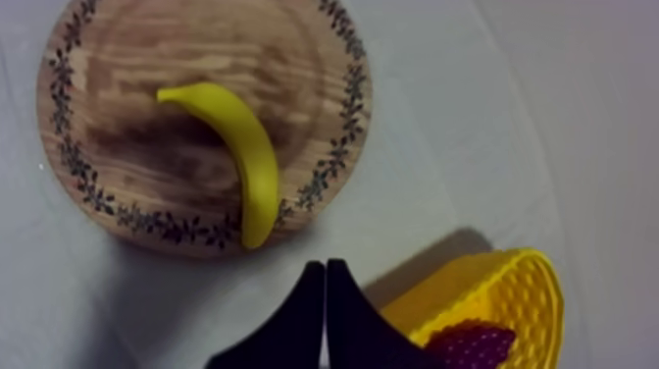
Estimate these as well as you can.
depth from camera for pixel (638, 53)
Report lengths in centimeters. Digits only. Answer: 31.4
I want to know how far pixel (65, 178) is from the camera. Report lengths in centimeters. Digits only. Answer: 23.8
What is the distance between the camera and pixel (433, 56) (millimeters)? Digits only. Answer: 401
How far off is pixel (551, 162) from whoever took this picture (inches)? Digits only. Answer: 18.5
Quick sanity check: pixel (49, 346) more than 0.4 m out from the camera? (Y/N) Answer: N
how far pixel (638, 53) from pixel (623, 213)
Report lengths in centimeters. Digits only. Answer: 21.0
